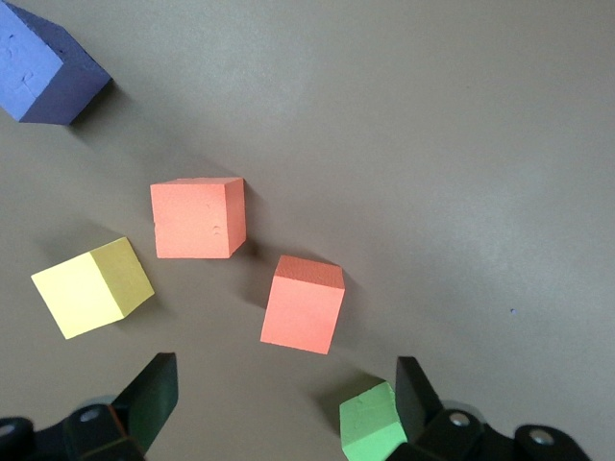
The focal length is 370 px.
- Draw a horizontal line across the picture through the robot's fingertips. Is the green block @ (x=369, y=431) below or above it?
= Below
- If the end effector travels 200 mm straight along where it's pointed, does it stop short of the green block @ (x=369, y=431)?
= Nope
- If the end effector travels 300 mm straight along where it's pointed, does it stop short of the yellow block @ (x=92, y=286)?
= Nope
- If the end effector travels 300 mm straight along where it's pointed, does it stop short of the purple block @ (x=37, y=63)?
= Nope
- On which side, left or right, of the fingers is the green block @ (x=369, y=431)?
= right
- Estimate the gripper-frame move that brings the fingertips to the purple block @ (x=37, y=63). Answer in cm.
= left by 19.2, up by 17.8 and forward by 12.5
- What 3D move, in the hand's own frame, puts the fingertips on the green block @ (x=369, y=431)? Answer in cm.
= right by 6.4, down by 13.3 and forward by 16.4
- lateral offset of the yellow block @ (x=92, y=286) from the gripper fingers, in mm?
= left by 174
